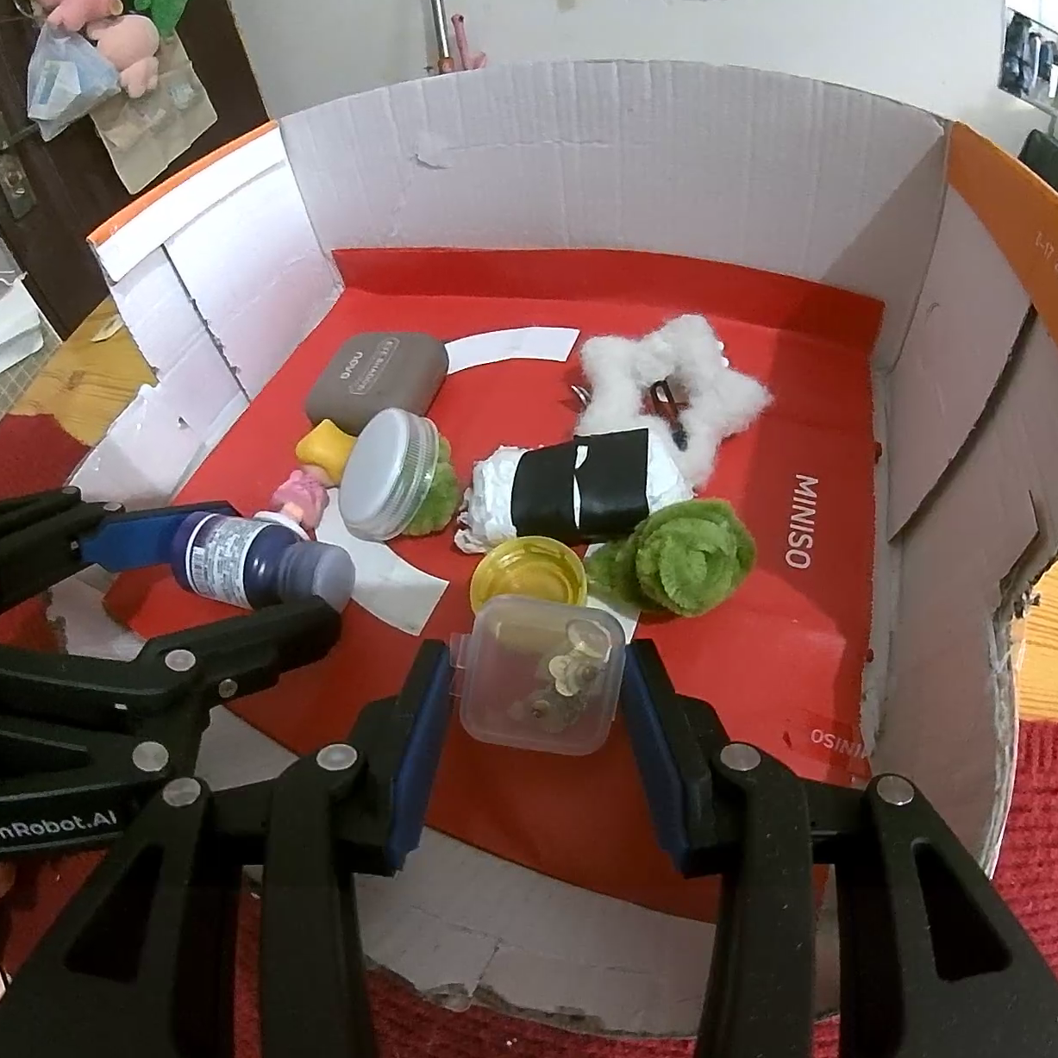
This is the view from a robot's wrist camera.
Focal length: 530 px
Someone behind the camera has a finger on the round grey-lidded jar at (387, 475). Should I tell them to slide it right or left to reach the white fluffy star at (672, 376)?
Right.
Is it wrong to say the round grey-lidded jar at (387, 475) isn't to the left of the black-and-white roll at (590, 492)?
Yes.
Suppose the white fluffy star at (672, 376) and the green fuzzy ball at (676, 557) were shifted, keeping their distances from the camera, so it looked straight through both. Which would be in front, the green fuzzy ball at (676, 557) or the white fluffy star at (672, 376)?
The green fuzzy ball.
